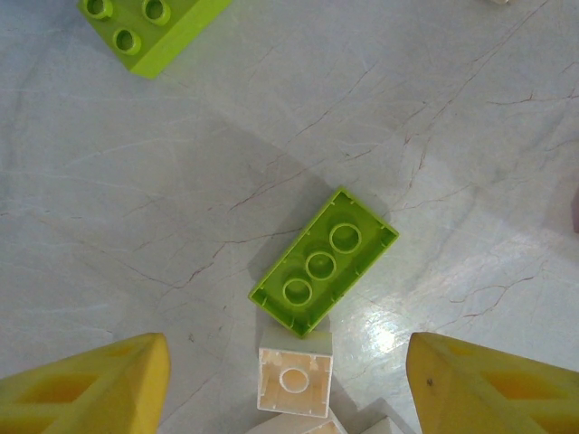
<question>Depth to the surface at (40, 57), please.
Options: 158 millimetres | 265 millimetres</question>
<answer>158 millimetres</answer>
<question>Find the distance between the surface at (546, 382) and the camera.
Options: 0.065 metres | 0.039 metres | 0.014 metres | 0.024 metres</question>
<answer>0.065 metres</answer>
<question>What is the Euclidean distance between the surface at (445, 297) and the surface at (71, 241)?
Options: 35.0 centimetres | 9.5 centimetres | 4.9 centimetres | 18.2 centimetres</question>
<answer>18.2 centimetres</answer>
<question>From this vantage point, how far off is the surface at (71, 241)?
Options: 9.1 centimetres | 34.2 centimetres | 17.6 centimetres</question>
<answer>17.6 centimetres</answer>
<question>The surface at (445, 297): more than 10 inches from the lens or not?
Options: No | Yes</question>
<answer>No</answer>
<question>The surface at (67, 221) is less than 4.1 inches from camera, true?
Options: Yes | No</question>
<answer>No</answer>
